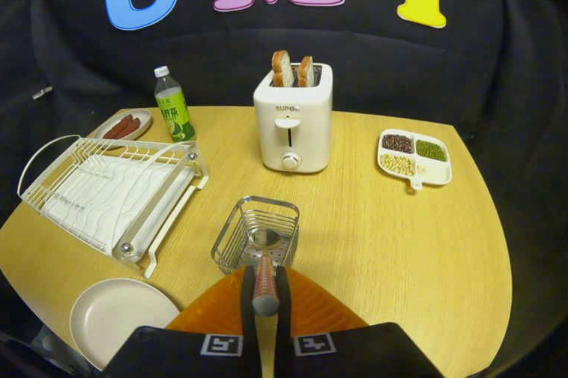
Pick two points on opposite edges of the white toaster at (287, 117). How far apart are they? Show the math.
True size: about 11.5 cm
Edge pixels: (256, 117), (330, 117)
Size in the image = 330 - 256 = 74 px
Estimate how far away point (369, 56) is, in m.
0.564
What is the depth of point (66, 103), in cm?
77.7
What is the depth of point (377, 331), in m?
0.063
